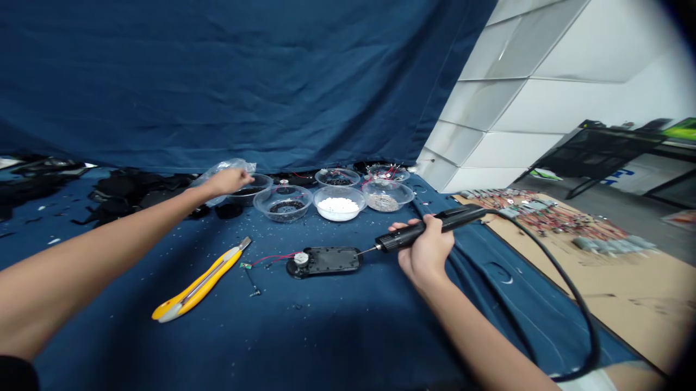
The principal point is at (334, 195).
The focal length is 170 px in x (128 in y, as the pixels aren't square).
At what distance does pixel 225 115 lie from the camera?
45.4 centimetres

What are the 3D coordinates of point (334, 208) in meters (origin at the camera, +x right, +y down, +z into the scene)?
(0.000, 0.047, 0.461)

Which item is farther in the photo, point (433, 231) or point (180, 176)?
point (180, 176)

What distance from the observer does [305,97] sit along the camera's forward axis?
17.09 inches

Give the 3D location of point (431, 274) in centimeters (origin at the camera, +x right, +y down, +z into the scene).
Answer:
(12.5, 13.7, 22.1)

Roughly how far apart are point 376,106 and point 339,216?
1.358ft

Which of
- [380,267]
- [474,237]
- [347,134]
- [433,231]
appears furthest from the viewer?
[347,134]

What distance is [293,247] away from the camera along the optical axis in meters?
0.358

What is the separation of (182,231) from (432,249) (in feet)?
1.626

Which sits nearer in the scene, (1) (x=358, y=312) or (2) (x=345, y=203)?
(1) (x=358, y=312)

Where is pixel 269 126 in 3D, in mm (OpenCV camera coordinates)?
(-182, -255, 478)

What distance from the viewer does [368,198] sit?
0.511m

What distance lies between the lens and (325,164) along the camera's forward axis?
591mm

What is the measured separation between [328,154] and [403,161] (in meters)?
0.282

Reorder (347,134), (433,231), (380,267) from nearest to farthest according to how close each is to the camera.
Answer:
(433,231), (380,267), (347,134)

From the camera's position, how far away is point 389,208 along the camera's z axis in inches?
19.02

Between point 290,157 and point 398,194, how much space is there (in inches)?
15.40

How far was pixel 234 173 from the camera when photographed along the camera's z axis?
0.387 metres

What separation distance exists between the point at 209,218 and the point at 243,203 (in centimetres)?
8.9

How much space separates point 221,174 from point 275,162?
205 millimetres

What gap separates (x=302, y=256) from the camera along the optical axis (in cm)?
29.4

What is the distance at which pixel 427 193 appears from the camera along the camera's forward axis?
1.874 ft

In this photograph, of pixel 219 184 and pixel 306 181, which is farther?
pixel 306 181
